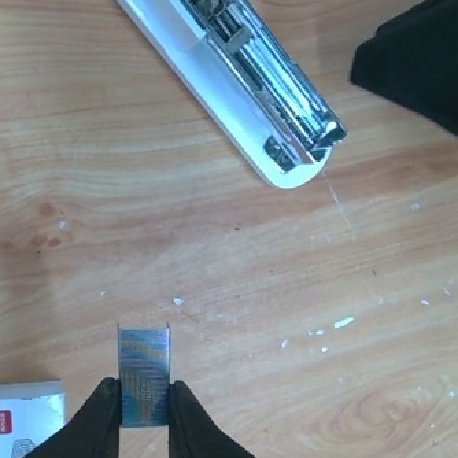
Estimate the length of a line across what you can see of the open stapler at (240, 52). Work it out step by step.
True size ≈ 3.2 cm
Endpoints: (192, 92), (269, 29)
Size in the image = √((269 − 192)² + (92 − 29)²) = 99 px
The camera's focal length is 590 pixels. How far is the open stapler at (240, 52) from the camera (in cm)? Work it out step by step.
Distance from the camera = focal length × true size ÷ size in the image = 590 × 3.2 ÷ 99 = 19.1 cm
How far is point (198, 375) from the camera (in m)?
0.23
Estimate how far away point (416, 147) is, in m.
0.23
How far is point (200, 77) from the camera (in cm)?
19.7
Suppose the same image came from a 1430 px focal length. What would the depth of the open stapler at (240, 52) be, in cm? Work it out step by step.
Distance from the camera = focal length × true size ÷ size in the image = 1430 × 3.2 ÷ 99 = 46.2 cm
